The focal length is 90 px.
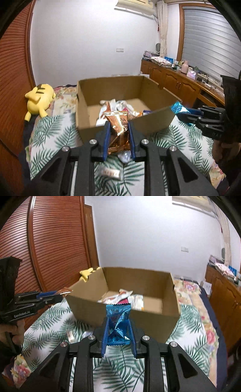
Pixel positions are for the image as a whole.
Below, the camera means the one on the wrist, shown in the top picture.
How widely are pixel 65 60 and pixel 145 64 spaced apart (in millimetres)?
1781

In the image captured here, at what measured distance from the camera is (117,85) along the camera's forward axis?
406 millimetres

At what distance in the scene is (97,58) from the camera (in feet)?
5.735

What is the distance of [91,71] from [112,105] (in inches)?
67.16

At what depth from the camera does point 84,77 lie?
1.866 metres

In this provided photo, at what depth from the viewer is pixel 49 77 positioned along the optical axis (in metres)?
1.500

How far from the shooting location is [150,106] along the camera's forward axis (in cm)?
40.8

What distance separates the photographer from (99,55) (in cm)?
173.5

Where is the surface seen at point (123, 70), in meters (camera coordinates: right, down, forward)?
(0.094, -0.715, 2.153)

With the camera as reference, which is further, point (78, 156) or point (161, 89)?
point (161, 89)

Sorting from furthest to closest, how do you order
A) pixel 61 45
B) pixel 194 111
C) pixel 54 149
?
1. pixel 61 45
2. pixel 54 149
3. pixel 194 111

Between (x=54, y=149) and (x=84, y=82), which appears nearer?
(x=54, y=149)

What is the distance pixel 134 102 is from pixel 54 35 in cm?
189.9

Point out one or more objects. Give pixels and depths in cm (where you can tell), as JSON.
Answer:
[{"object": "white packet", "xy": [110, 172], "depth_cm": 17.1}, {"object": "silver packet", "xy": [125, 156], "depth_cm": 21.1}, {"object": "cloth", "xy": [52, 135], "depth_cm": 24.2}, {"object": "open cardboard box", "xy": [84, 105]}, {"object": "yellow plush toy", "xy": [39, 99]}, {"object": "gold foil packet", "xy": [119, 128], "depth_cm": 11.4}]

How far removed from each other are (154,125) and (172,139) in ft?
0.362

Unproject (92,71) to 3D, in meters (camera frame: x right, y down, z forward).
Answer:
(-0.589, -0.615, 1.875)

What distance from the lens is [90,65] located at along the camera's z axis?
1778 mm

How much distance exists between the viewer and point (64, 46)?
51.87 inches
